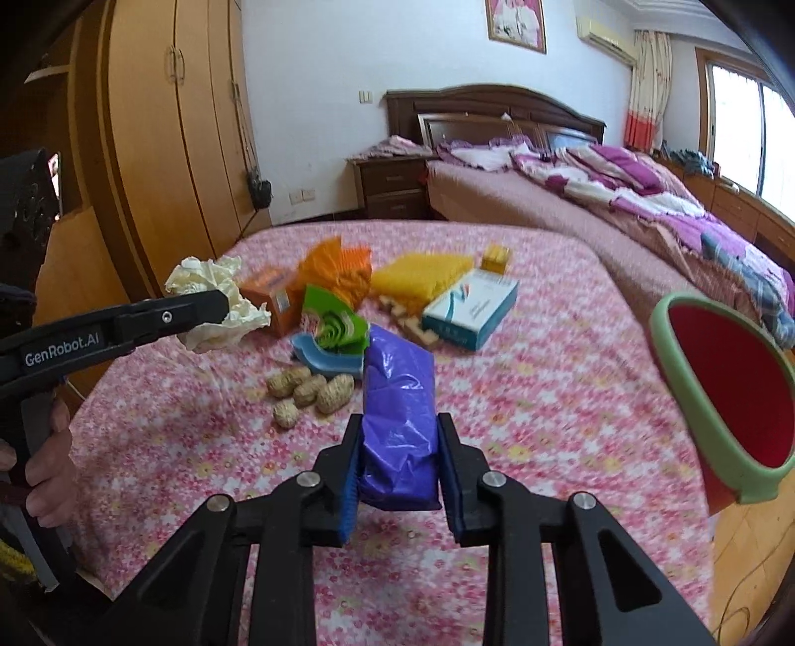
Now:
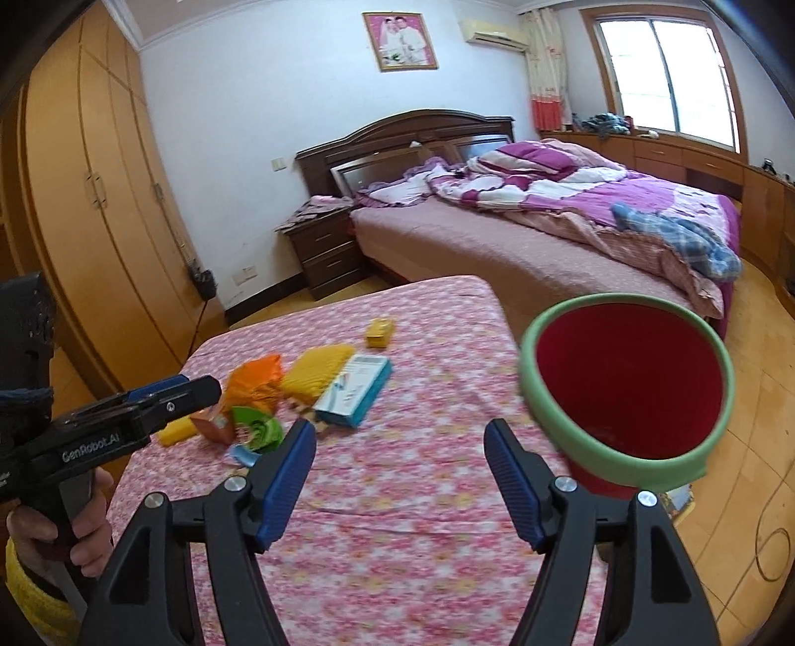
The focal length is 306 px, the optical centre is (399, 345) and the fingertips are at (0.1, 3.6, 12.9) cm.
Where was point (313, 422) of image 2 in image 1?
[417, 330]
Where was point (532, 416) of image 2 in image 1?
[669, 388]
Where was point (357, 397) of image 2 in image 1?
[485, 313]
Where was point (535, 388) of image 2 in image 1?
[678, 361]
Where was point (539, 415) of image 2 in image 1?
[678, 389]
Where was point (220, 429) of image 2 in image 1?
[280, 310]
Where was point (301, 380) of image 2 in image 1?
[406, 278]
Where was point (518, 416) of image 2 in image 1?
[658, 385]
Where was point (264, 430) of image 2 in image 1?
[339, 328]
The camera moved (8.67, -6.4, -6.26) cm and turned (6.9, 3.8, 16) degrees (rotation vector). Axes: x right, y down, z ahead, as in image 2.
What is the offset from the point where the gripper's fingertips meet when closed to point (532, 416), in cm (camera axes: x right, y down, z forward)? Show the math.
In image 1: (669, 388)
Lens distortion: too large to triangulate
Estimated depth ~ 23.9 cm
Right of the camera ~ 11.4 cm
Down from the camera ~ 6.0 cm
From the fingertips = (right, down, depth) - fingertips = (11.4, 6.0, 23.9) - (0.1, 3.6, 12.9) = (11.3, 2.4, 11.0) cm
Between the fingers? no
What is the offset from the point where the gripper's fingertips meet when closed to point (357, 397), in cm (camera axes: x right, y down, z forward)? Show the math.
In image 1: (485, 313)
Lens distortion: small
With the camera's turn undone = (485, 313) rotated by (-6.9, -3.8, -16) degrees = (456, 331)
Disparity in x = 456 - 357 = 99 px
Pixels from centre = 456 - 399 = 57 px
Depth = (focal length * move right - pixels from centre * move ahead) / disparity = (306 * 8.67 - 57 * (-6.26)) / 99 = (2653.02 - (-356.82)) / 99 = 3009.84 / 99 = 30.4 cm
Right of the camera = (x - centre x) * depth / focal length = (357 - 399) * 30.4 / 306 = -4.2 cm
Down from the camera = (y - centre y) * depth / focal length = (397 - 345) * 30.4 / 306 = 5.2 cm
From the fingertips = (right, down, depth) - fingertips = (-4.2, 5.2, 30.4) - (0.1, 3.6, 12.9) = (-4.3, 1.6, 17.5) cm
Between the fingers? no
